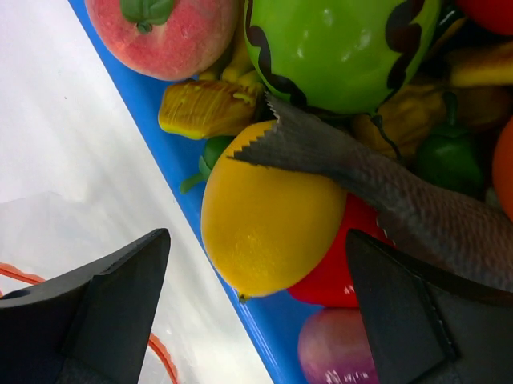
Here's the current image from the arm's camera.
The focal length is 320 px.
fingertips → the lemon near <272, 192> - 37 mm.
